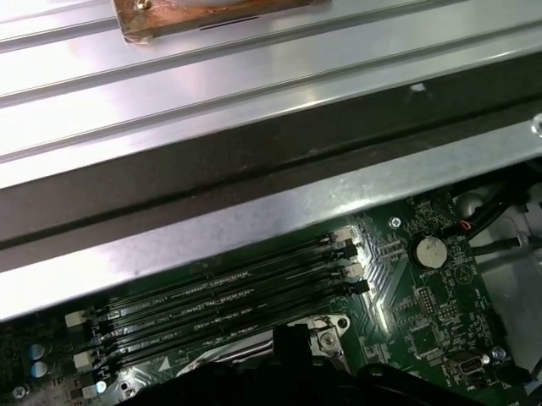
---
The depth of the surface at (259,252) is 198 mm.
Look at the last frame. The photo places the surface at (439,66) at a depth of 257 mm.
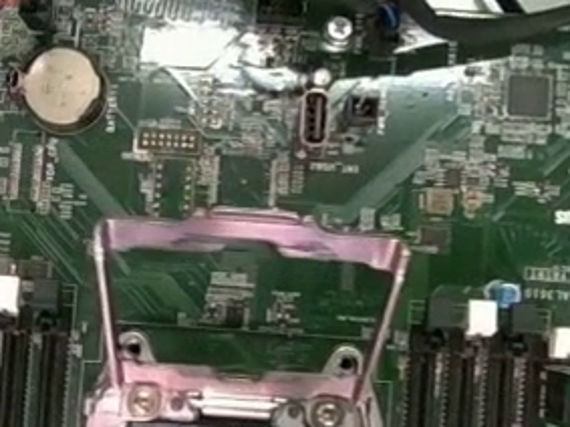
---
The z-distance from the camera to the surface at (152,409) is 194 mm.
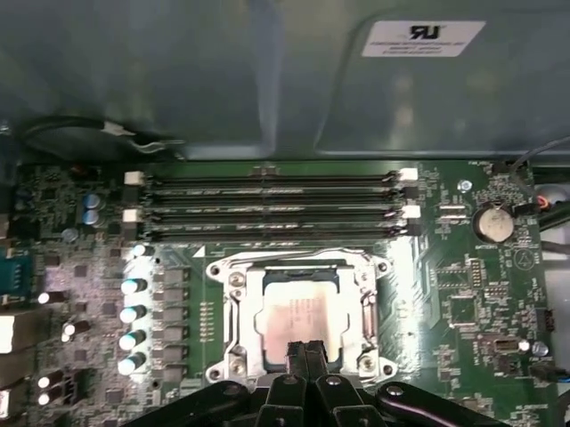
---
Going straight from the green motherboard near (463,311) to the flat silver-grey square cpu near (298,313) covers 95 mm.
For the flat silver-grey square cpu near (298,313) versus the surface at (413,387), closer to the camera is the surface at (413,387).
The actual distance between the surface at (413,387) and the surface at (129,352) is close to 150 mm.
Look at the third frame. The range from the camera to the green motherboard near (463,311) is 200 mm.
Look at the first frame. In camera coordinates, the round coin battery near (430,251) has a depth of 205 mm.
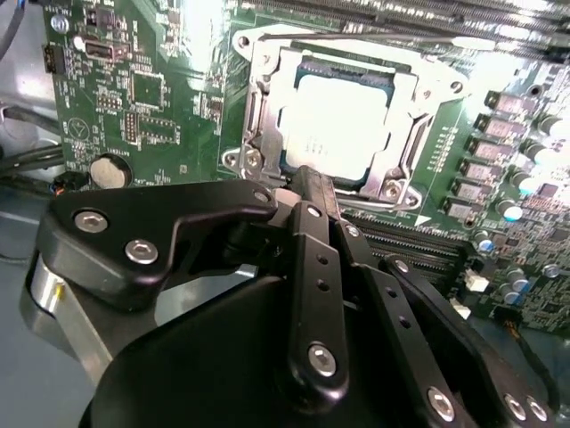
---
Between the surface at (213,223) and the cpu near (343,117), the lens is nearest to the surface at (213,223).
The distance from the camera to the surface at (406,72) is 148 mm.
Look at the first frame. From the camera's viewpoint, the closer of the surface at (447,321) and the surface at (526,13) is the surface at (447,321).
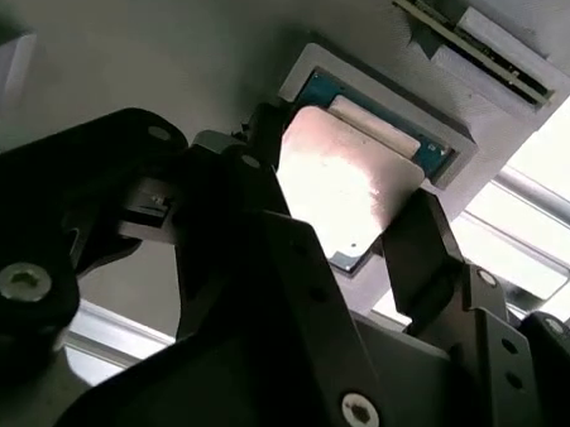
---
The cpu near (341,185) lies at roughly 150 mm from the camera.
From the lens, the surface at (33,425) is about 63 mm away.
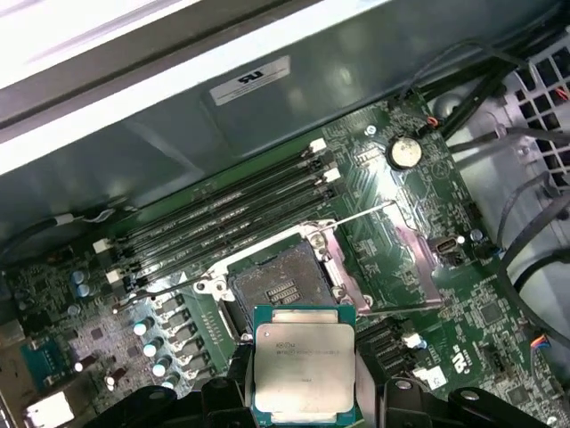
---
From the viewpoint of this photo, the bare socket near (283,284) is 231 mm away.
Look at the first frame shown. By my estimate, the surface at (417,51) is 258 mm from the camera.
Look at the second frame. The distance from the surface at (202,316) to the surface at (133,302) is 18 mm.
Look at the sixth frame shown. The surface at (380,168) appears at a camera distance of 238 mm.
